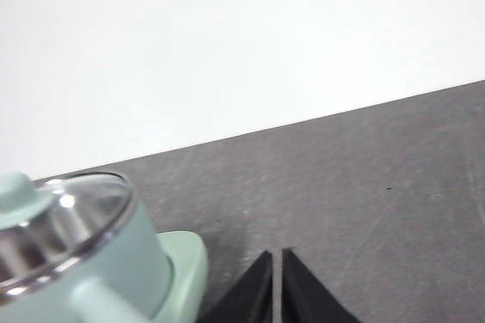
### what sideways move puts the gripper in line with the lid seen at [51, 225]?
174 mm left

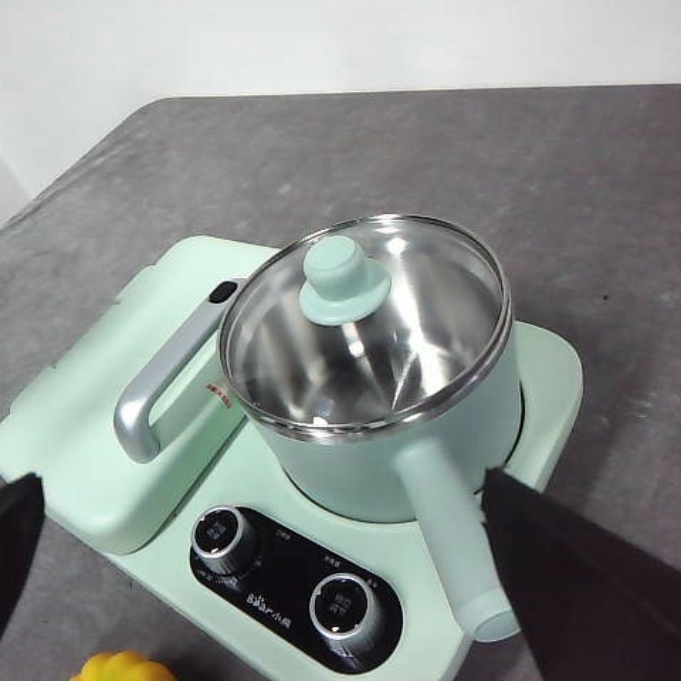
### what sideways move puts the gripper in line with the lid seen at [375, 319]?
57 mm right

